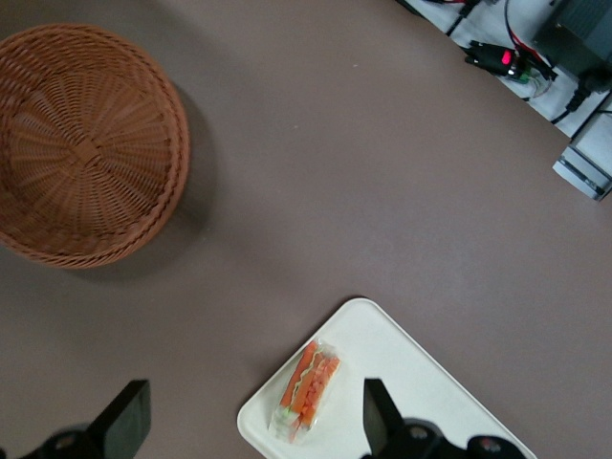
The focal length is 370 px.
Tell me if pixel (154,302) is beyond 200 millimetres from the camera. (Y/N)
Y

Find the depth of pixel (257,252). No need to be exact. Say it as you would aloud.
Five hundred five millimetres

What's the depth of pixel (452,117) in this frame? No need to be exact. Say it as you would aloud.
Four hundred ninety-three millimetres

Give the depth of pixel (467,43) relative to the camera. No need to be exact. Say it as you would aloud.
Four hundred eighty-eight millimetres

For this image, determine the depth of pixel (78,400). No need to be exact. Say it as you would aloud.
Five hundred eighteen millimetres

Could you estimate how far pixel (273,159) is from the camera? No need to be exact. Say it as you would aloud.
Four hundred ninety-seven millimetres

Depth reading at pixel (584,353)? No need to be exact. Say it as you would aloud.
Five hundred seven millimetres

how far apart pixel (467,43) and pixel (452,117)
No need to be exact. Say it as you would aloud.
Ninety-eight millimetres

